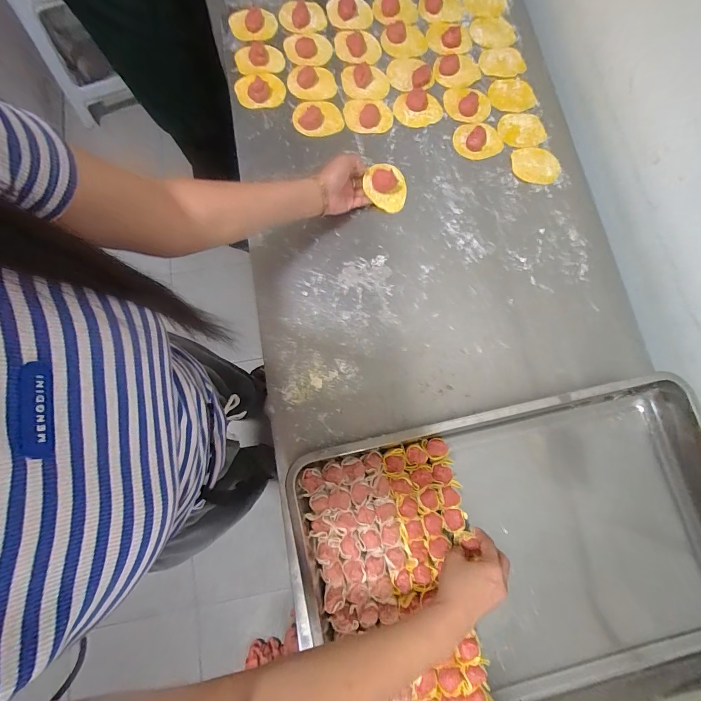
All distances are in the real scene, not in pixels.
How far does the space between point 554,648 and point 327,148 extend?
83.2 centimetres

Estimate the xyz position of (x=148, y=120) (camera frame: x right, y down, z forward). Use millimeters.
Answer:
(-871, -992, 1540)

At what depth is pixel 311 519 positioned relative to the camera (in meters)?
0.470

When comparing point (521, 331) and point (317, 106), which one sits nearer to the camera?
point (521, 331)

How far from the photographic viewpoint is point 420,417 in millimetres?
535

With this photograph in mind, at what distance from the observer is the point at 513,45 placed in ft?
2.218

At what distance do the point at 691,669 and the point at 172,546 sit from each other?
0.683 meters

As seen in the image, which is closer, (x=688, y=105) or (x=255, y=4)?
(x=688, y=105)

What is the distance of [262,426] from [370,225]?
2.960ft

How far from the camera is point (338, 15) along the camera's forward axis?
2.265 ft

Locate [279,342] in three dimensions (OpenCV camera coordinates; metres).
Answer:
(-0.110, -0.012, 0.549)

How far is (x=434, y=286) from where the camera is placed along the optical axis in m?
0.579

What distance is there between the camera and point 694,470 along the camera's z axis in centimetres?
53.5

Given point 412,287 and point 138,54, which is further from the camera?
point 138,54

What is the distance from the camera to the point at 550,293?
0.579 meters

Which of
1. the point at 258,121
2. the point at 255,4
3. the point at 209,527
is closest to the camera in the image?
the point at 209,527

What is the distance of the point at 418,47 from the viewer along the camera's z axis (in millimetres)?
680

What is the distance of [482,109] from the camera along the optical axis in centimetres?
64.8

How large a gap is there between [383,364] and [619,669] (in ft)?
1.672

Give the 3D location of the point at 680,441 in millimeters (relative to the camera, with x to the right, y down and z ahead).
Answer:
(508, 141, 546)

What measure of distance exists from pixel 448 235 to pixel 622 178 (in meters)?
0.305

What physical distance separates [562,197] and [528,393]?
0.353 m

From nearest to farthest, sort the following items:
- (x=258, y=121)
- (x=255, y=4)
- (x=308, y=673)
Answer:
(x=308, y=673) < (x=258, y=121) < (x=255, y=4)
